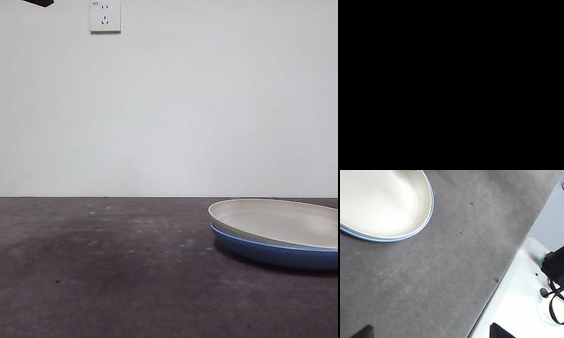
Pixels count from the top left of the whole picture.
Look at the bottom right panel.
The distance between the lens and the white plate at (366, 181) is 433 mm.
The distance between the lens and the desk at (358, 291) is 350 mm.
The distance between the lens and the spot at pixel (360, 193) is 416 mm.
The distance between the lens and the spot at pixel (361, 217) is 398 mm.
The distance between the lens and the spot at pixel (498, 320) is 437 mm.
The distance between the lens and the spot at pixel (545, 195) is 664 mm.
